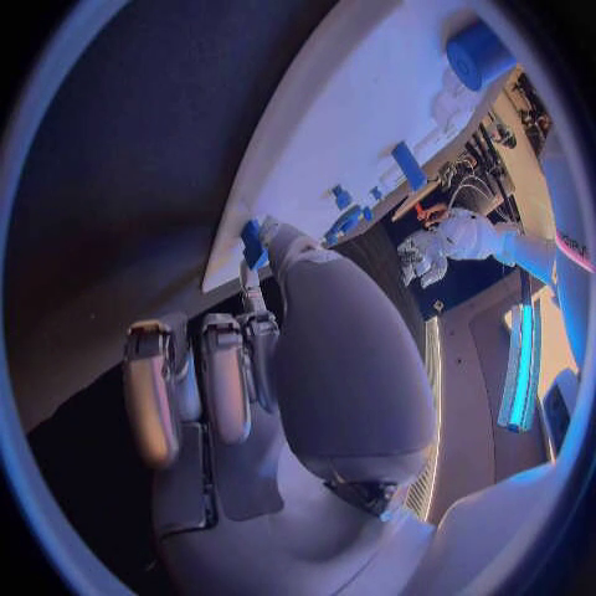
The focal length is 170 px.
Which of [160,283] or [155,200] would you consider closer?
[155,200]

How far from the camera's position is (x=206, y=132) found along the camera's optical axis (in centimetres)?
5.1

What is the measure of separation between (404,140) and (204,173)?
0.537 feet

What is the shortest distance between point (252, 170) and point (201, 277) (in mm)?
108

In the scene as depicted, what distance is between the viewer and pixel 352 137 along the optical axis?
74 millimetres

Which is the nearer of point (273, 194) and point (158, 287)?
point (273, 194)

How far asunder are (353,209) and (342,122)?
213mm

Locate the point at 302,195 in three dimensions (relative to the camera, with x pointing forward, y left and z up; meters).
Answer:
(0.104, -0.006, 0.055)

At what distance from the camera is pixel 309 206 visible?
124 mm

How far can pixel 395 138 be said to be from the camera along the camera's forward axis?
95 mm

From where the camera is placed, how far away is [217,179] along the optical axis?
0.08 metres

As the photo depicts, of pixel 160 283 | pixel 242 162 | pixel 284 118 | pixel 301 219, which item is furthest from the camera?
pixel 301 219

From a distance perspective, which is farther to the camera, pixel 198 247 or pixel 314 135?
pixel 198 247

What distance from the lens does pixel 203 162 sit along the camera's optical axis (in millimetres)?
62

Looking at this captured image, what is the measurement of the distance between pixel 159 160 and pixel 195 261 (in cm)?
8.1

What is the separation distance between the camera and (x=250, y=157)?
0.07 meters

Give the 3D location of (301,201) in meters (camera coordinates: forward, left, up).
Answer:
(0.109, -0.005, 0.054)

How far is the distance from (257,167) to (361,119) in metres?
0.06

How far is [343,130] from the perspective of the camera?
0.07 m

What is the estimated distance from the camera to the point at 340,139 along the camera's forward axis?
7.2 cm

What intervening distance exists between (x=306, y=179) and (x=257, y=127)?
3.8 centimetres

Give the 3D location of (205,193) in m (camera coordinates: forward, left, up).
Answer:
(0.078, 0.048, 0.046)

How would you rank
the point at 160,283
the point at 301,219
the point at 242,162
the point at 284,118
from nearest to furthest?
1. the point at 284,118
2. the point at 242,162
3. the point at 160,283
4. the point at 301,219
